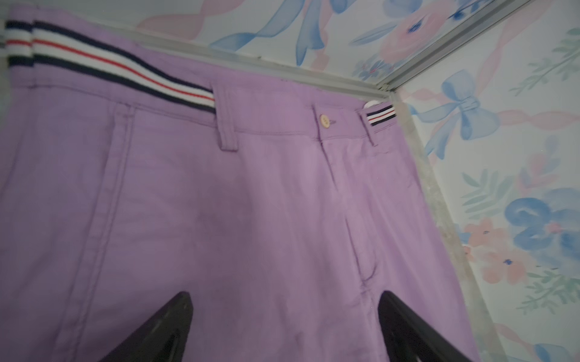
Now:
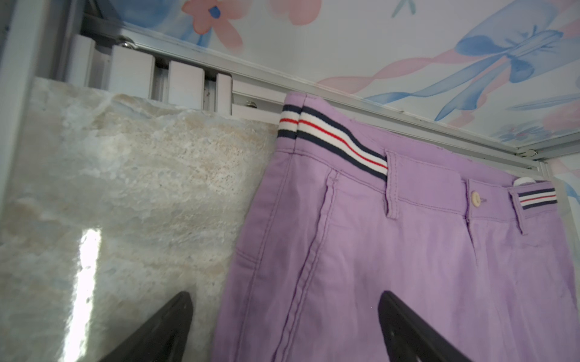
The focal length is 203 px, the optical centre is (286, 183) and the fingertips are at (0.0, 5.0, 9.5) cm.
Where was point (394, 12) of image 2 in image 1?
out of view
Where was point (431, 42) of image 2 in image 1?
out of view
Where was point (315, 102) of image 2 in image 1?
[57, 16]
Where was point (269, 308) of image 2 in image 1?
[31, 288]
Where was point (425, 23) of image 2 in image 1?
out of view
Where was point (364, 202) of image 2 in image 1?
[185, 138]
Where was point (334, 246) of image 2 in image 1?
[141, 189]
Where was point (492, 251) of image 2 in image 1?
[348, 164]
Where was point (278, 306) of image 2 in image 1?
[50, 281]
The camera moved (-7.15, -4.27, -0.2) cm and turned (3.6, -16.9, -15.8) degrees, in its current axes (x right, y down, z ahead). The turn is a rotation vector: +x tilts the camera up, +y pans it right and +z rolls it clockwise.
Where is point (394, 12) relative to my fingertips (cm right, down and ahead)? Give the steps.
In image 1: out of view, so can't triangulate
Depth by eye ≈ 15.1 cm
Right of the camera ≈ 8.1 cm
Down from the camera ≈ -12.0 cm
Offset = (right, down, depth) − fingertips = (8.1, -12.0, 15.1) − (0.0, 5.0, 9.5) = (8.1, -17.0, 5.6) cm
Would the fingertips close on that exact spot? no
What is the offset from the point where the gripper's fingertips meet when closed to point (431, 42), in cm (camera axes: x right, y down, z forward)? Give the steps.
In image 1: out of view, so can't triangulate
Depth by eye ≈ 17.8 cm
Right of the camera ≈ 12.8 cm
Down from the camera ≈ -11.7 cm
Offset = (right, down, depth) − fingertips = (12.8, -11.7, 17.8) − (0.0, 5.0, 9.5) = (12.8, -16.7, 8.3) cm
Would the fingertips close on that exact spot? no
